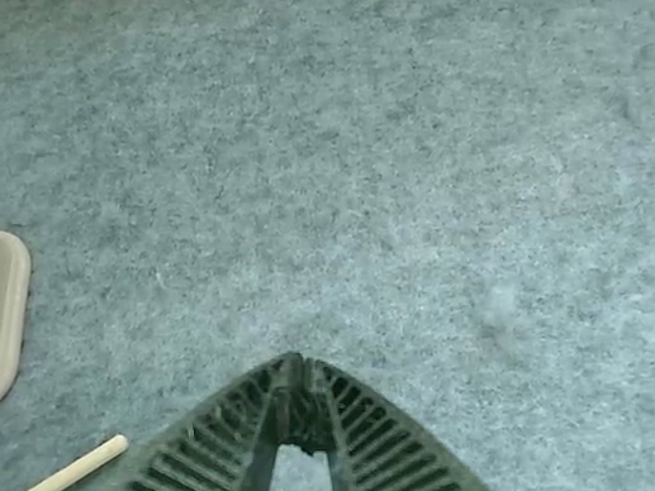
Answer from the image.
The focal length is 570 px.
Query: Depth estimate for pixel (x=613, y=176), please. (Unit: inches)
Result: It's roughly 8.5 in from the lens.
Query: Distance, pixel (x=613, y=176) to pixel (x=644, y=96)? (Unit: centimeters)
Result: The distance is about 4.2 cm.
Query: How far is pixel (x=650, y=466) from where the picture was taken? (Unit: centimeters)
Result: Approximately 16.8 cm.
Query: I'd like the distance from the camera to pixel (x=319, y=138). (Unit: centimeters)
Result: It's about 23.6 cm away.
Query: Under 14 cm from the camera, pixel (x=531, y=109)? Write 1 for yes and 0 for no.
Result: 0
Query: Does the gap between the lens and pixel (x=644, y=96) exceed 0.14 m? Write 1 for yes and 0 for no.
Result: 1
